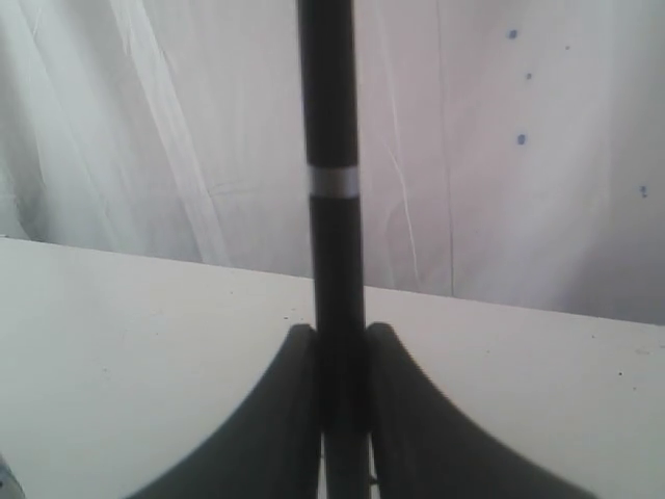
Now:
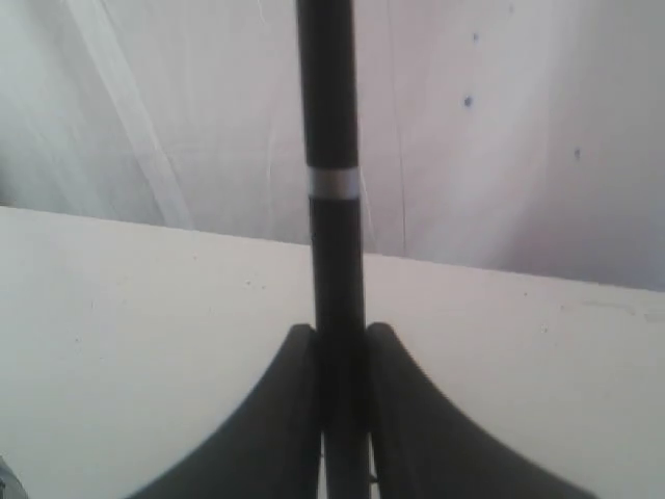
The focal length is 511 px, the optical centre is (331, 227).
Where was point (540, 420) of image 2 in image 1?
[619, 479]
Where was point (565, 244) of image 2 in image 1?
[631, 292]
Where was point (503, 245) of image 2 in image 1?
[560, 292]
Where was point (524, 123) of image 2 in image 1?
[583, 158]
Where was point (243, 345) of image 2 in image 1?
hidden
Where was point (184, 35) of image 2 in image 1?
[236, 76]
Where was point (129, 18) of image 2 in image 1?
[185, 60]
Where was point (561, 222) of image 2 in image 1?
[626, 267]
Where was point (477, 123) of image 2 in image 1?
[531, 159]
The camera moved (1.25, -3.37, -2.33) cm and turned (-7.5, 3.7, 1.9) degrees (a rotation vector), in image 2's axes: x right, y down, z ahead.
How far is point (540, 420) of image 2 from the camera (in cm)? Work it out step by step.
In image 1: (619, 479)
Lens distortion: small
Without the rotation = (619, 479) rotated by (7.5, -3.7, -1.9) degrees = (570, 386)
Disparity in y = 386 - 420 = -34 px
Pixels from centre = 386 - 227 = 159 px
Depth = (focal length * move down - pixels from centre * move ahead) / disparity = (511 * (-3.37) - 159 * (-2.33)) / (-34) = (-1722.07 - (-370.47)) / (-34) = -1351.6 / (-34) = 39.8 cm
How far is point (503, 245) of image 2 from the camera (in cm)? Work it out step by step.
In image 1: (560, 292)
Lens distortion: small
Without the rotation = (560, 292) rotated by (7.5, -3.7, -1.9) degrees = (521, 217)
Disparity in y = 217 - 245 = -28 px
Pixels from centre = 217 - 227 = -10 px
Depth = (focal length * move down - pixels from centre * move ahead) / disparity = (511 * (-3.37) - (-10) * (-2.33)) / (-28) = (-1722.07 - 23.3) / (-28) = -1745.37 / (-28) = 62.3 cm
